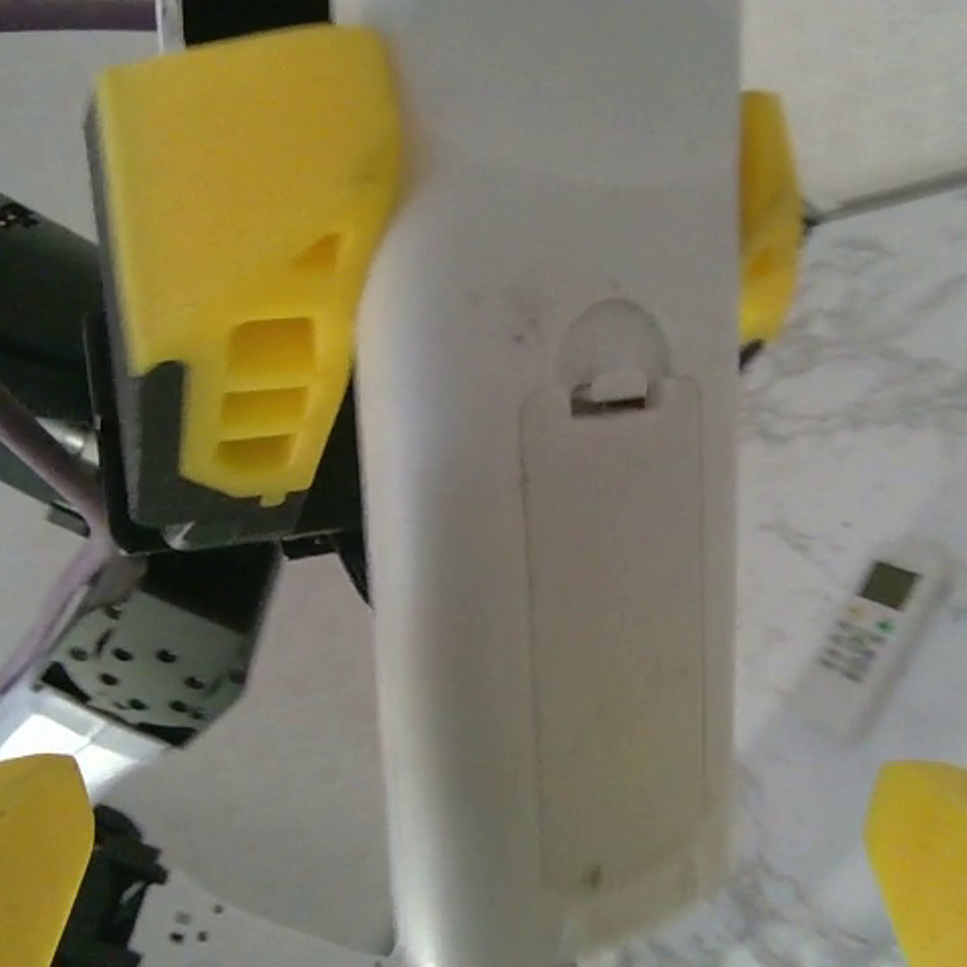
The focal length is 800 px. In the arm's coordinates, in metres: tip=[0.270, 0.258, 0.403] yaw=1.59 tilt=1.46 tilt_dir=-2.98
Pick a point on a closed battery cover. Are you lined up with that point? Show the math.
Closed battery cover: at (621, 625)
Where the gripper would land if it went straight down: (478, 796)
Error right in the picture ≈ 0.022 m
Error up in the picture ≈ 0.013 m
Picture right, in the arm's axes = (cos(yaw), sin(yaw)) = (cos(1.59), sin(1.59)) = (-0.019, 1.000)
Picture up, in the arm's axes = (-sin(yaw), cos(yaw)) = (-1.000, -0.019)
Move = error right × picture right + error up × picture up = 0.022 × (-0.019, 1.000) + 0.013 × (-1.000, -0.019) = (-0.013, 0.022) m
Goal = tip + move = (0.270, 0.258) + (-0.013, 0.022) = (0.257, 0.280) m
Distance to move = √((-0.013)² + 0.022²) = 0.026 m
Lined up (within 0.02 m)? 0.026 ≥ 0.02, so no
